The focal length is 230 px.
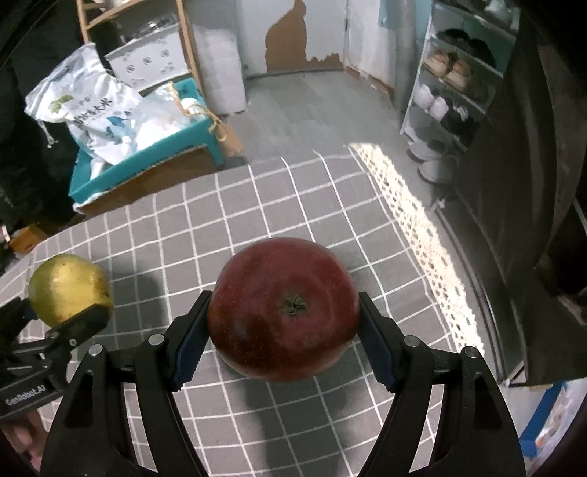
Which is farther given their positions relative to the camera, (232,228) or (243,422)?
(232,228)

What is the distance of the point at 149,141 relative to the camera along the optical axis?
36.9 cm

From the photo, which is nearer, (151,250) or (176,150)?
(151,250)

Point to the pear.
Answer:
[70, 288]

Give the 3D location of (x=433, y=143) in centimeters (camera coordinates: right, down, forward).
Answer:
(65.7, -41.1, 77.1)

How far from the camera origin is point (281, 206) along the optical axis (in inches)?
9.23

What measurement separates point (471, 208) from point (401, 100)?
80.9 centimetres

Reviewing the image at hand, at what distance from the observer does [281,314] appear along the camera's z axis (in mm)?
82

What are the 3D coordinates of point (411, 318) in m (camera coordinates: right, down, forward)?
(0.111, 0.071, 0.166)

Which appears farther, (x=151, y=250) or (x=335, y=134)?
(x=335, y=134)

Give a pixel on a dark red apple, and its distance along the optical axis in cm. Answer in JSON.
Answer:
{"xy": [283, 308], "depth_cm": 8.3}

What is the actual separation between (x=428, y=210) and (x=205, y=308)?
0.808 metres

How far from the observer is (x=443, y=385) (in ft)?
0.442

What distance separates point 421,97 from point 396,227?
0.832 meters

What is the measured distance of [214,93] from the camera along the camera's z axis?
854 mm

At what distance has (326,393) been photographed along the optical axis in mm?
155

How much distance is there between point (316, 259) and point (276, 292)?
0.93 inches

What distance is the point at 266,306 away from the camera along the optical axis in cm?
8.3

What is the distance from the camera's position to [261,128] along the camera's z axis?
3.011 ft
